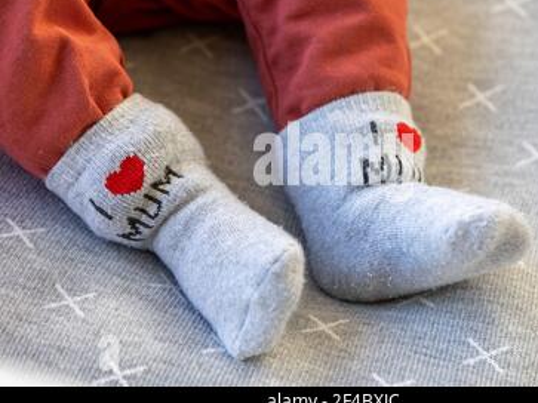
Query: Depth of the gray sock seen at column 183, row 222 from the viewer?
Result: 69.0 cm
